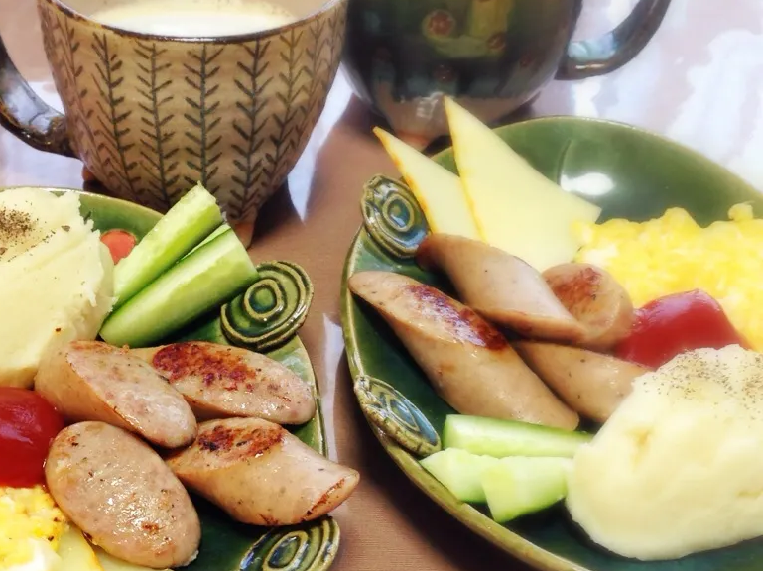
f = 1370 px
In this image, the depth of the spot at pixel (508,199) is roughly 0.44 m.
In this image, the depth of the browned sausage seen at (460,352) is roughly 0.38 m.
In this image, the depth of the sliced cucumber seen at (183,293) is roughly 0.39 m.
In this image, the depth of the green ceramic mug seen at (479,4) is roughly 0.45 m.
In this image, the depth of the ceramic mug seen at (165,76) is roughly 0.40 m.
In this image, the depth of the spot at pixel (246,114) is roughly 0.41 m.
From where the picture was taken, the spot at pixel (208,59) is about 0.40 m away.
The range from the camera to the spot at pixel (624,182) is 0.46 m.
